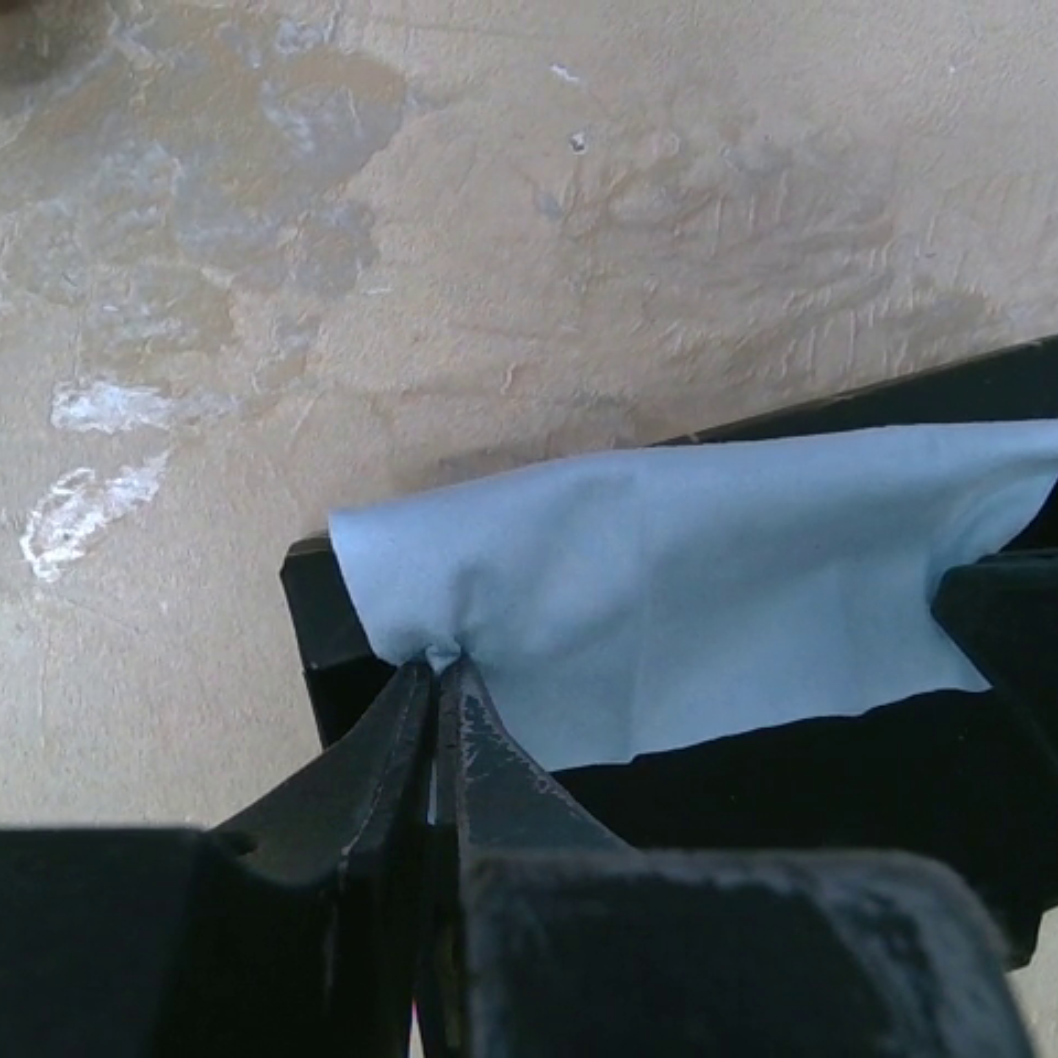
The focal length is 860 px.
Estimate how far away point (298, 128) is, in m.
0.160
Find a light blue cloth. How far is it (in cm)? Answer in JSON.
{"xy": [646, 600], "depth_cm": 14.9}
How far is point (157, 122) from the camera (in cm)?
15.7
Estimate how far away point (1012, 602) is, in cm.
14.5
